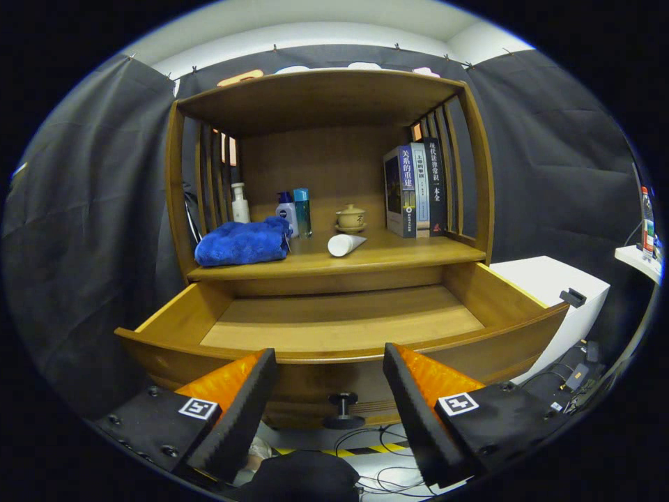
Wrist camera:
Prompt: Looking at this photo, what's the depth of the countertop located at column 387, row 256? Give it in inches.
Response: Somewhere near 15.5 inches.

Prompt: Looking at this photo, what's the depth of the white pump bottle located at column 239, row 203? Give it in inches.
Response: Somewhere near 22.3 inches.

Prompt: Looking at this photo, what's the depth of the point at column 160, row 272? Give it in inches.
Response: Somewhere near 36.7 inches.

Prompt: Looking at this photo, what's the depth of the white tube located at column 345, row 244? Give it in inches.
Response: Somewhere near 15.6 inches.

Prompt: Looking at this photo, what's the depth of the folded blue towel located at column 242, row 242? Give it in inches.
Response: Somewhere near 15.2 inches.

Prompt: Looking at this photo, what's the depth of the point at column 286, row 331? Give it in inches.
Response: Somewhere near 15.1 inches.

